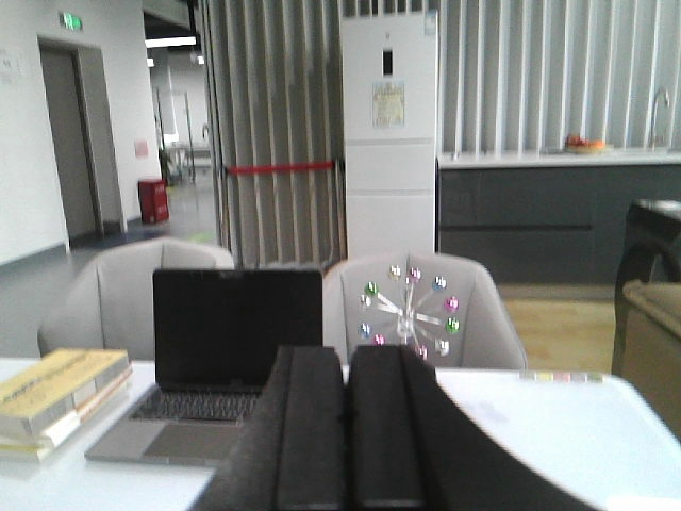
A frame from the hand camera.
nearer of pixel x=265, y=314 and pixel x=280, y=433 ... pixel x=280, y=433
pixel x=291, y=480 depth (metres) ... 0.076
pixel x=558, y=480 depth value (metres) ... 0.668
point-to-point distance pixel x=398, y=96–pixel x=281, y=483 (metres) ... 3.379
pixel x=470, y=383 range from camera (metres) ... 0.904
pixel x=398, y=96 depth from viewpoint (metres) ... 3.293
pixel x=281, y=483 camera depth (metres) ... 0.075
